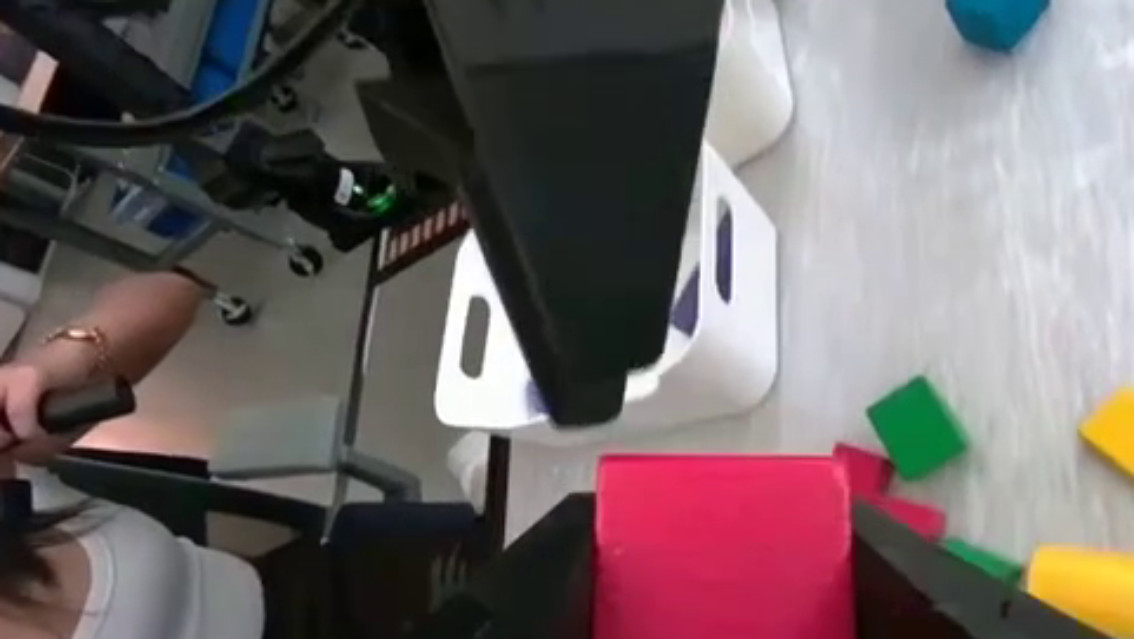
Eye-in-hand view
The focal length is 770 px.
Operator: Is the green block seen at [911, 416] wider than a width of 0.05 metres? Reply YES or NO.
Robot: NO
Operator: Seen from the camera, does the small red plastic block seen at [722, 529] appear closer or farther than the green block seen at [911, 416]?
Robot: closer
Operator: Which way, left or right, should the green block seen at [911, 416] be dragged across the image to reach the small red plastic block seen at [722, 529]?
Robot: left
